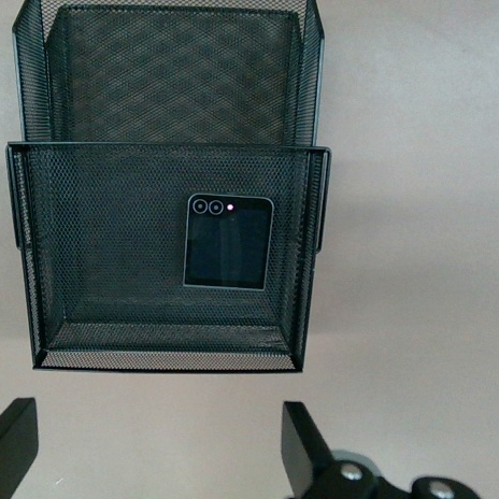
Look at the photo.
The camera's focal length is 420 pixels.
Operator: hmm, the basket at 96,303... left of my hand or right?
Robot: left
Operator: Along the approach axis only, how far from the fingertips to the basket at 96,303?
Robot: 34 centimetres
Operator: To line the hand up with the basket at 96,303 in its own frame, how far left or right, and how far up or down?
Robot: 10 centimetres left / 3 centimetres down
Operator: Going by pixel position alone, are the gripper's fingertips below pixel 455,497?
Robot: no
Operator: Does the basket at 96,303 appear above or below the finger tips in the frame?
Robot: above
